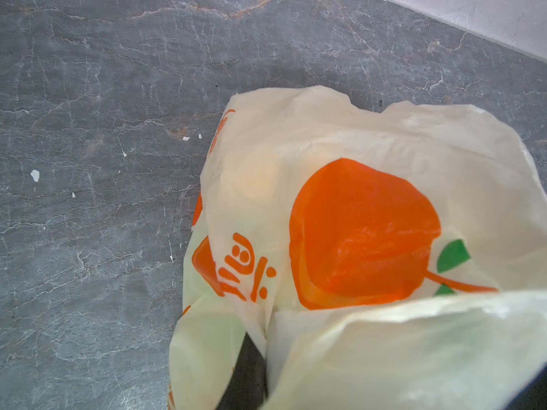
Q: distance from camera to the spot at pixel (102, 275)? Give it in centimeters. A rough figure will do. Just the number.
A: 20
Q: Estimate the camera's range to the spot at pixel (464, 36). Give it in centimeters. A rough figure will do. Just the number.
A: 39
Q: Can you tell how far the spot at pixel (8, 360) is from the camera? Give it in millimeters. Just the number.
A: 173
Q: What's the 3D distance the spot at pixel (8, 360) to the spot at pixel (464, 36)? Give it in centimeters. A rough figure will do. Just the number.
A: 68
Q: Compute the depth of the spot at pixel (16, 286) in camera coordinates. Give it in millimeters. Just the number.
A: 180
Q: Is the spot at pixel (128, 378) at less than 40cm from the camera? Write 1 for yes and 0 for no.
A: 1
